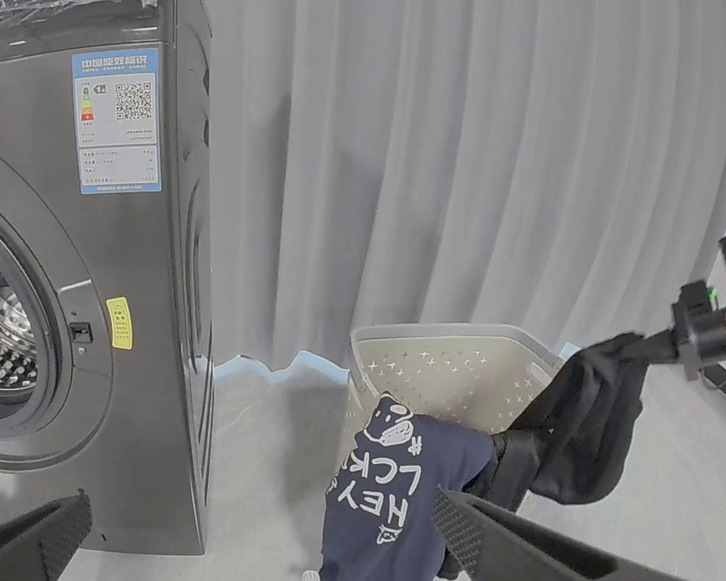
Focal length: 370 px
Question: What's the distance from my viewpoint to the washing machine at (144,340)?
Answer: 29.5 cm

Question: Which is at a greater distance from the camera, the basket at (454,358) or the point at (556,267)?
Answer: The point at (556,267)

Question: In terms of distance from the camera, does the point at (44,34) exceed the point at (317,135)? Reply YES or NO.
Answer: NO

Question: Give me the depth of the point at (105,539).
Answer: 40.7 cm

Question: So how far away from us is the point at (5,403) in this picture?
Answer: 32.3 cm

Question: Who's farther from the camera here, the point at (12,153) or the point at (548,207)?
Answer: The point at (548,207)

